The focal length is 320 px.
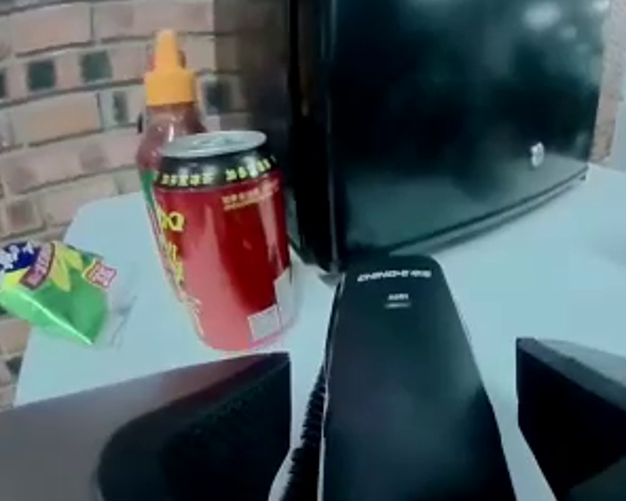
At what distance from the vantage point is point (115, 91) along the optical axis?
409 mm

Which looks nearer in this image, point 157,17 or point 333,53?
point 333,53

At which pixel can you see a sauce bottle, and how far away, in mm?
(163, 94), 183 mm

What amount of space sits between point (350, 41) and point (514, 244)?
214mm

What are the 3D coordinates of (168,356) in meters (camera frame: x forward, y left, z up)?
(0.188, 0.085, -0.062)

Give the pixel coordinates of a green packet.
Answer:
(51, 288)

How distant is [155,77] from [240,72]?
0.437 ft

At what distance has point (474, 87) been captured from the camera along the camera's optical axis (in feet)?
0.611

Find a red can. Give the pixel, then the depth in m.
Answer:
[221, 237], 0.153 m

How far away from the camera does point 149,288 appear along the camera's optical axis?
25.1cm

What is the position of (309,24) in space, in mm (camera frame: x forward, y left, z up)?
(147, 8, 119)

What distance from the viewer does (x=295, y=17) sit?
156 mm

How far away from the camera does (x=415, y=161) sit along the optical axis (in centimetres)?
19.5

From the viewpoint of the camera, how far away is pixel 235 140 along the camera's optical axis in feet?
0.531

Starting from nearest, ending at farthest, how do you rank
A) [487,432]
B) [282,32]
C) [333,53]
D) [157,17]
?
1. [487,432]
2. [333,53]
3. [282,32]
4. [157,17]

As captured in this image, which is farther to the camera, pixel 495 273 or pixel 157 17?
pixel 157 17

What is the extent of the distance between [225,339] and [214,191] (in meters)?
0.082

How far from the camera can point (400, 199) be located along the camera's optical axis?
0.204m

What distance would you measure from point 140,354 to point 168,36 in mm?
194

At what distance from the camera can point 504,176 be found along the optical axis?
23.6cm
